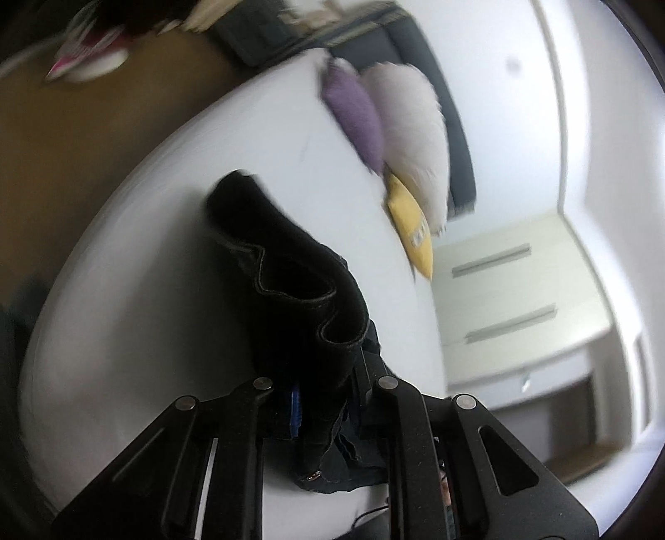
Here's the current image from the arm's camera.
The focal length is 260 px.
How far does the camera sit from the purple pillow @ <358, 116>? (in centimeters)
83 cm.
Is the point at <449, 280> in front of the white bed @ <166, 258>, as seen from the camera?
no
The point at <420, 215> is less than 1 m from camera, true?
no
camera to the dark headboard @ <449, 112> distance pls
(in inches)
Roughly 60 in from the viewpoint.
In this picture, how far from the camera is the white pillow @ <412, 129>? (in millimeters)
About 1140 mm.
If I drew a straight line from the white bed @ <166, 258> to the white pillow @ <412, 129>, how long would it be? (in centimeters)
I'd say 133 cm.
